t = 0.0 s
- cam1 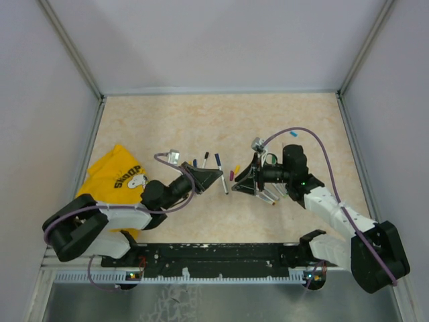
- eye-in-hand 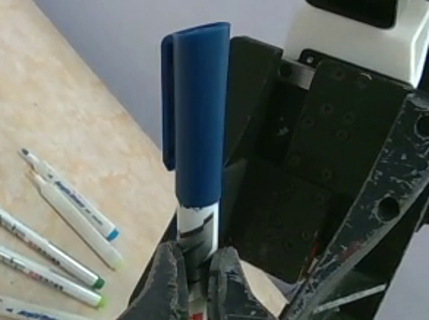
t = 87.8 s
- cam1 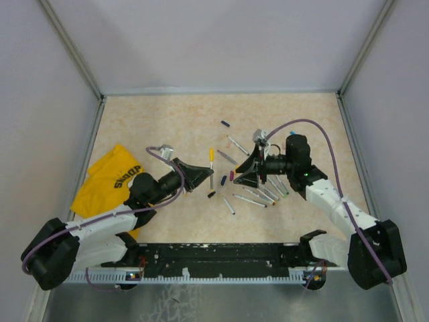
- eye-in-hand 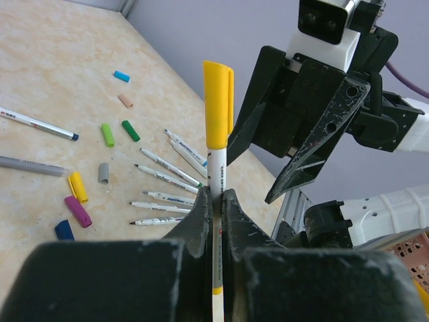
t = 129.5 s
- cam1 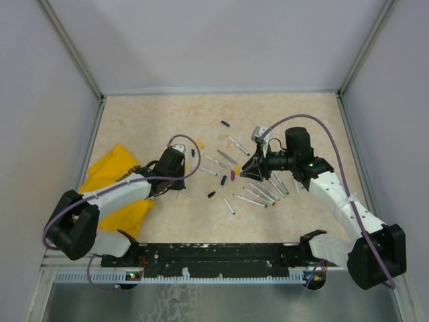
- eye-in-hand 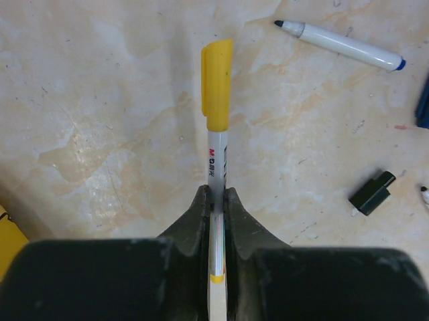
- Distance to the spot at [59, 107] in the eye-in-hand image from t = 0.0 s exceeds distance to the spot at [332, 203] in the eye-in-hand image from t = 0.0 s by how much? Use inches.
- approx. 14.1 inches
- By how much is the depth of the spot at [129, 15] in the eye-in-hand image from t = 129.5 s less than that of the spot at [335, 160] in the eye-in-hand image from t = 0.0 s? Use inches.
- 3.6 inches
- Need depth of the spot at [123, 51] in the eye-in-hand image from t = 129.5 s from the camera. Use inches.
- approx. 5.9 inches
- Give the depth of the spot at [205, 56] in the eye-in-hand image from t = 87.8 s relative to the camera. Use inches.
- approx. 29.7 inches
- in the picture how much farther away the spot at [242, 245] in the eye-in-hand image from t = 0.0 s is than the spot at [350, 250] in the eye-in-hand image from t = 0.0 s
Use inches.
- approx. 2.5 inches
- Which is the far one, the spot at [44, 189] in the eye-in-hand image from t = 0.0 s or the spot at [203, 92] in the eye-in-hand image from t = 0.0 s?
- the spot at [44, 189] in the eye-in-hand image from t = 0.0 s
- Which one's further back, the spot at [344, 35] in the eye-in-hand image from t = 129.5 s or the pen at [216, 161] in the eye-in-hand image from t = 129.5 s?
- the spot at [344, 35] in the eye-in-hand image from t = 129.5 s
